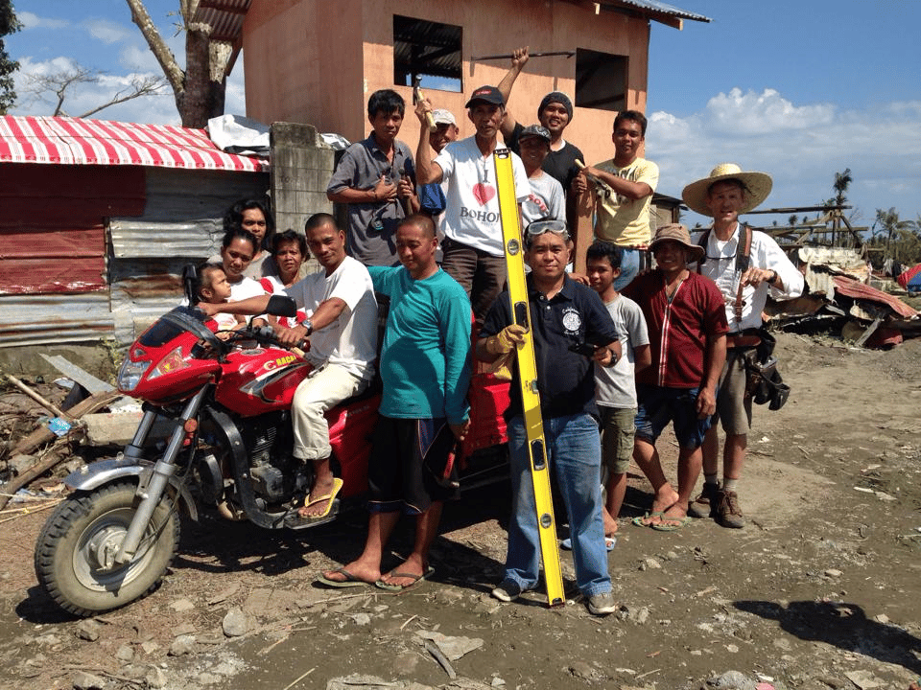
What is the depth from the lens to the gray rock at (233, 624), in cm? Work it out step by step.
Edge pixels: (234, 607), (234, 637)
Actual size parallel to the image plane: about 14.6 cm
Apparent size = 637 - 607 = 30 px
Focal length: about 710 px
Distance = focal length * actual size / apparent size = 710 * 14.6 / 30 = 345.5 cm
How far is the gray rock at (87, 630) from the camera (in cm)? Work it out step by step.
Edge pixels: (75, 630), (100, 630)
Actual size parallel to the image plane: about 11.3 cm
Apparent size = 100 - 75 = 25 px
Distance = focal length * actual size / apparent size = 710 * 11.3 / 25 = 320.9 cm
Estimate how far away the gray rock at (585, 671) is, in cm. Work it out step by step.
Edge pixels: (569, 665), (602, 679)
Actual size parallel to the image plane: about 14.9 cm
Apparent size = sqrt((602 - 569)^2 + (679 - 665)^2) = 36 px
Distance = focal length * actual size / apparent size = 710 * 14.9 / 36 = 293.9 cm
